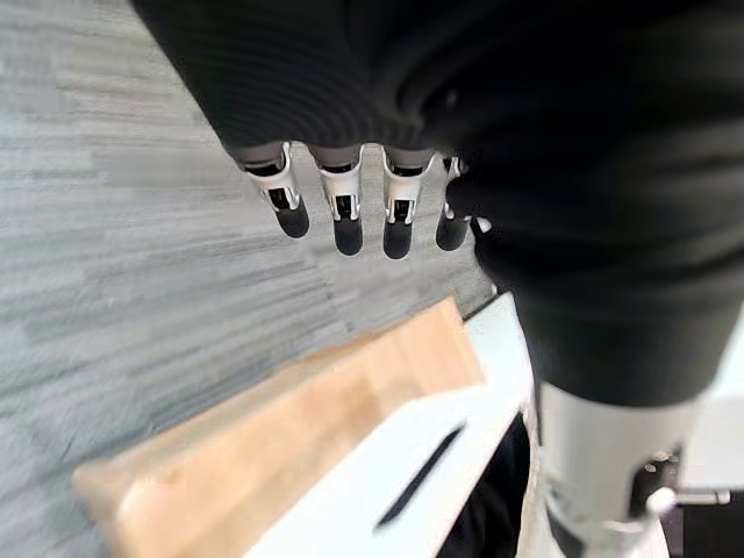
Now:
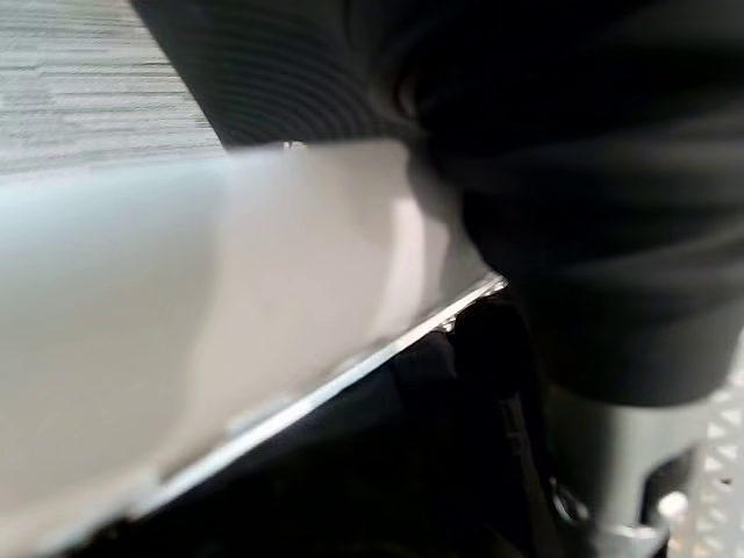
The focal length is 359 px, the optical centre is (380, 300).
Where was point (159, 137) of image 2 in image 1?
[157, 129]
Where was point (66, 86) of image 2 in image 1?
[66, 58]
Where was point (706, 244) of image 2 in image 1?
on the gripper
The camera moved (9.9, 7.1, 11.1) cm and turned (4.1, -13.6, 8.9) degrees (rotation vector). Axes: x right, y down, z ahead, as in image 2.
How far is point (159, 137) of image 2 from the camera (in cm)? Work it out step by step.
Same point in image 1: (157, 129)
Lens distortion: small
With the camera's turn undone = (157, 129) rotated by (-4.1, 13.6, -8.9) degrees = (248, 201)
Disparity in x = 248 - 159 = 89 px
Pixels from centre = 248 - 380 = -132 px
Depth = (focal length * move right - pixels from centre * move ahead) / disparity = (359 * 9.9 - (-132) * 11.1) / 89 = (3554.1 - (-1465.2)) / 89 = 5019.3 / 89 = 56.4 cm
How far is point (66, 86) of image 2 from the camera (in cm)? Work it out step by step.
Same point in image 1: (66, 58)
Lens distortion: small
With the camera's turn undone = (66, 58) rotated by (-4.1, 13.6, -8.9) degrees = (176, 163)
Disparity in x = 176 - 66 = 110 px
Pixels from centre = 176 - 380 = -204 px
Depth = (focal length * move right - pixels from centre * move ahead) / disparity = (359 * 9.9 - (-204) * 11.1) / 110 = (3554.1 - (-2264.4)) / 110 = 5818.5 / 110 = 52.9 cm
